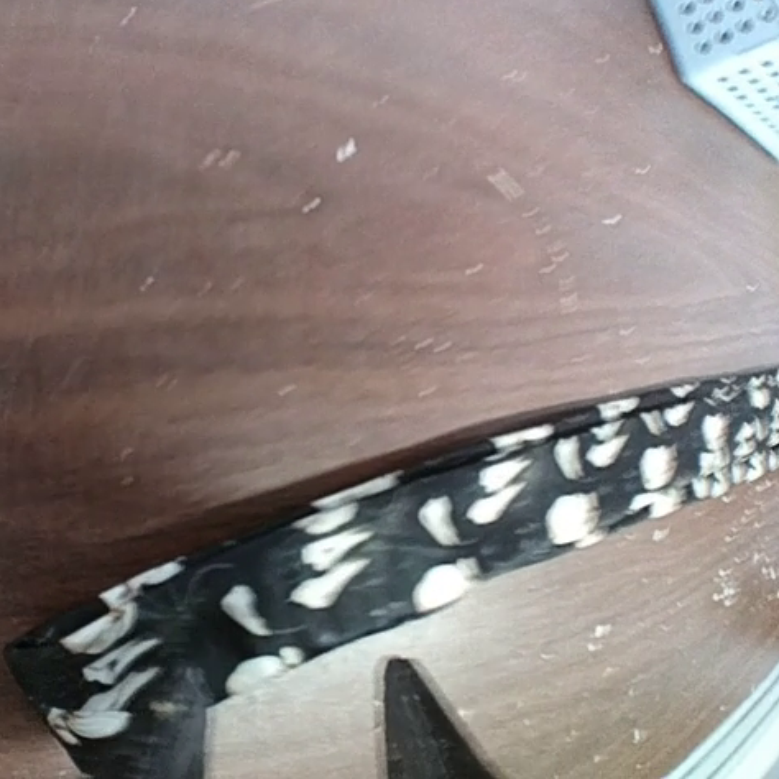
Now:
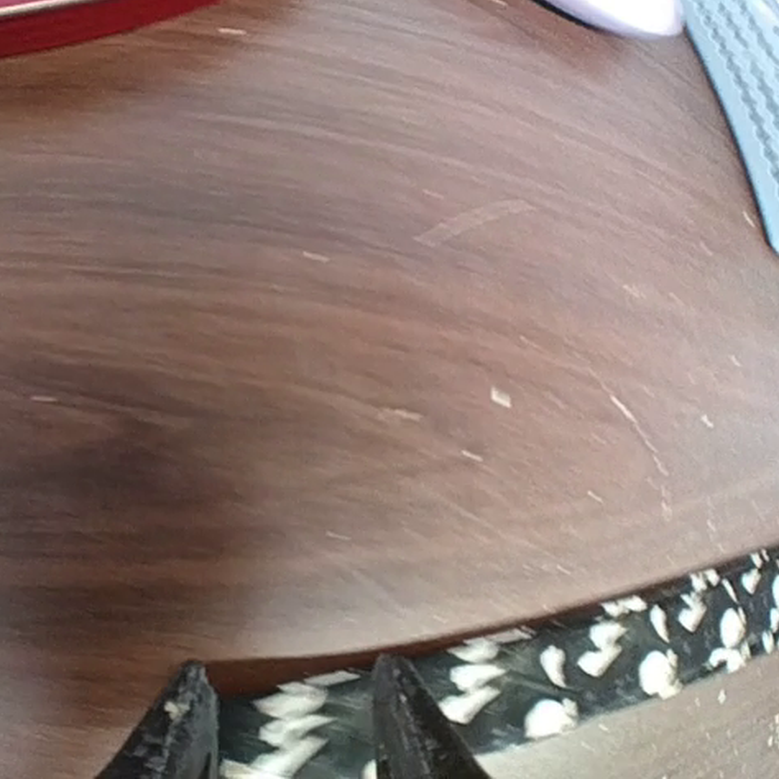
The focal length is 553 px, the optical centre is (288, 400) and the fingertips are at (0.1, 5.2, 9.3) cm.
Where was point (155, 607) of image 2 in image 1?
out of view
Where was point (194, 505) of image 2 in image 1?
out of view
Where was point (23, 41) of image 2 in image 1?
out of view
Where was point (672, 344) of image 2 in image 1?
[563, 137]
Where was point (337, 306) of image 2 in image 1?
[158, 55]
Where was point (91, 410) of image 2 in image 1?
out of view
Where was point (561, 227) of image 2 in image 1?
[429, 8]
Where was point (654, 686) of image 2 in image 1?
[569, 535]
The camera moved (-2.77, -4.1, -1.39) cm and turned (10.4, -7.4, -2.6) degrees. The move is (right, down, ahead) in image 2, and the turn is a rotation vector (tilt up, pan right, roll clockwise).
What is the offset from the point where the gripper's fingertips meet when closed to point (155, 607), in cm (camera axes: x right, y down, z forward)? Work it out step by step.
In image 1: out of view, so can't triangulate
Depth by eye ≈ 12.7 cm
Right of the camera ≈ -3.3 cm
Down from the camera ≈ 5.1 cm
Offset = (right, down, depth) - fingertips = (-3.3, 5.1, 12.7) - (0.1, 5.2, 9.3) = (-3.4, -0.1, 3.4) cm
Between the fingers? no
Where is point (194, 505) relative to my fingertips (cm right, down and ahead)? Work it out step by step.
In image 1: out of view, so can't triangulate
Depth by eye ≈ 13.4 cm
Right of the camera = (x - centre x) × depth / focal length = (194 - 288) × 13.4 / 553 = -2.3 cm
Down from the camera = (y - centre y) × depth / focal length = (505 - 400) × 13.4 / 553 = 2.5 cm
Offset = (right, down, depth) - fingertips = (-2.3, 2.5, 13.4) - (0.1, 5.2, 9.3) = (-2.4, -2.7, 4.1) cm
Between the fingers? no
